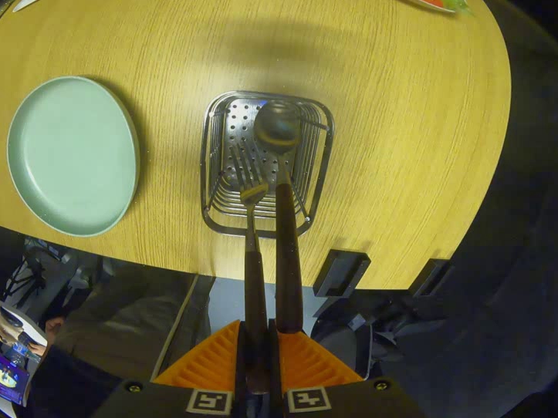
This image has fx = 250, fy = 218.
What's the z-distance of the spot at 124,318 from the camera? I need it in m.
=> About 0.370 m.
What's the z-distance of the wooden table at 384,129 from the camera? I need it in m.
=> About 0.242 m.
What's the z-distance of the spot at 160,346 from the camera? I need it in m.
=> About 0.332 m.
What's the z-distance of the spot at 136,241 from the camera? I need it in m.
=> About 0.277 m.
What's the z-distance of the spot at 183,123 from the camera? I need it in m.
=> About 0.225 m.
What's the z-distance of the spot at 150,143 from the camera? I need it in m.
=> About 0.232 m.
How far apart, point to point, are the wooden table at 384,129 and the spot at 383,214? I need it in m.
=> About 0.112 m.
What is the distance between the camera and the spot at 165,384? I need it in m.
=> About 0.067 m.
